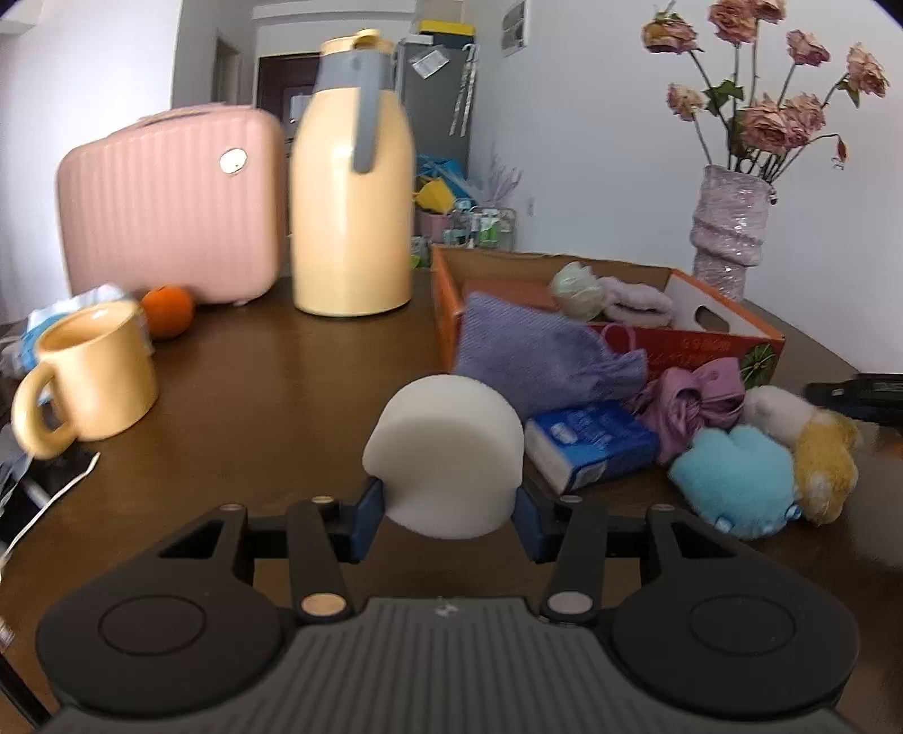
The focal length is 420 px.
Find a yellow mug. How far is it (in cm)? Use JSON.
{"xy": [95, 365], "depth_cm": 21.4}
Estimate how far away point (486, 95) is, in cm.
231.8
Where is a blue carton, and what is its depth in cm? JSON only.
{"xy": [578, 447], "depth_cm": 23.6}
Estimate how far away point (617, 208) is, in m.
1.222
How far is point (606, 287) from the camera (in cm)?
47.3
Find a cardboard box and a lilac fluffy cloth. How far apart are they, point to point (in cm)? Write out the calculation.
Cardboard box: pixel (716, 314), depth ≈ 42.0 cm
Lilac fluffy cloth: pixel (543, 360), depth ≈ 25.1 cm
Offset across the image ≈ 26.4 cm
Depth offset = 42.0 - 25.1 = 16.9 cm
Total distance = √(offset across the image² + depth offset²) = √(26.4² + 16.9²) = 31.3 cm
